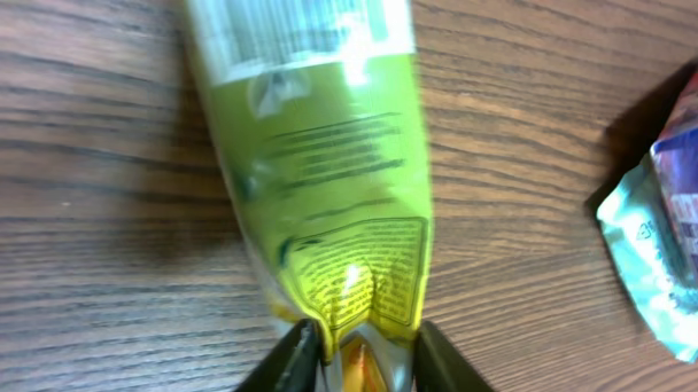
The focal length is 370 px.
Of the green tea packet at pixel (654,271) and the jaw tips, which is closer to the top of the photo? the green tea packet at pixel (654,271)
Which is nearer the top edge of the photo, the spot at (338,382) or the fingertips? the fingertips
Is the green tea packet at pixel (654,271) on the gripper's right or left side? right
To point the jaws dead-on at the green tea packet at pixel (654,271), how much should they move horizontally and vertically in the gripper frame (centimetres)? right: 17.5cm and down: 5.8cm
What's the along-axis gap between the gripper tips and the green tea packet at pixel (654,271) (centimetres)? 11.6cm
